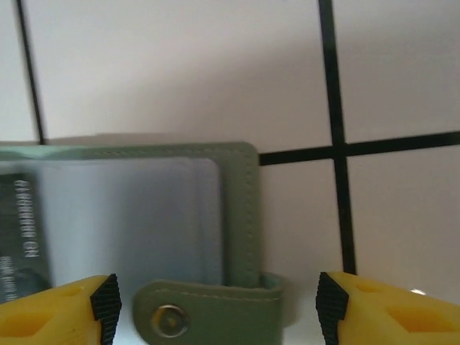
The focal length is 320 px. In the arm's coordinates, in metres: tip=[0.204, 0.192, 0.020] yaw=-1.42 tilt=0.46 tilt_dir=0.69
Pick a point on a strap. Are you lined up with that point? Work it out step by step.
Strap: at (195, 321)
Where the gripper would land: (217, 291)
Offset right in the image ≈ -0.006 m
Offset up in the image ≈ -0.008 m
Image right, in the arm's axes = (cos(yaw), sin(yaw)) = (cos(-1.42), sin(-1.42)) = (0.150, -0.989)
Image up, in the arm's axes = (-sin(yaw), cos(yaw)) = (0.989, 0.150)
Move = offset right · image right + offset up · image up = -0.006 · (0.150, -0.989) + (-0.008) · (0.989, 0.150) = (-0.009, 0.005) m
Goal = tip + move = (0.204, 0.192) + (-0.009, 0.005) = (0.195, 0.197) m
Distance to move = √((-0.009)² + 0.005²) = 0.010 m
Lined up (within 0.02 m)? 0.010 < 0.02, so yes
